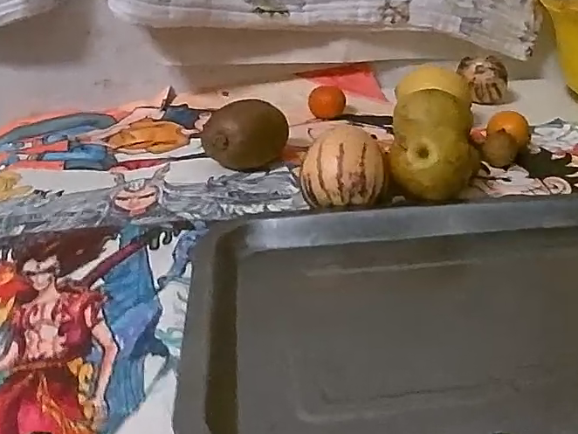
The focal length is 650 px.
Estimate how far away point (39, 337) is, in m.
0.30
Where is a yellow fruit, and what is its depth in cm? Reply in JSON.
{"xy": [427, 72], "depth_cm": 51.2}
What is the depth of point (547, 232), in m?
0.36
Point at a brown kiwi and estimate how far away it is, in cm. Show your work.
Position in the image: (247, 134)
Opposite edges: (201, 134), (288, 134)
Apparent span = 288 - 201 = 87 px
Physical span ≈ 6.3 cm
Distance from the camera = focal length × physical span / apparent span = 650 × 6.3 / 87 = 47.1 cm
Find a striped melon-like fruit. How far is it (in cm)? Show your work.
Position in the image: (344, 166)
Opposite edges: (300, 167), (385, 165)
Apparent span = √((385 - 300)² + (167 - 165)²) = 85 px
Physical span ≈ 5.0 cm
Distance from the camera = focal length × physical span / apparent span = 650 × 5.0 / 85 = 38.2 cm
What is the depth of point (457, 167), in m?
0.36
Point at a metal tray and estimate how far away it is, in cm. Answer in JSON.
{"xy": [349, 347], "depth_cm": 28.2}
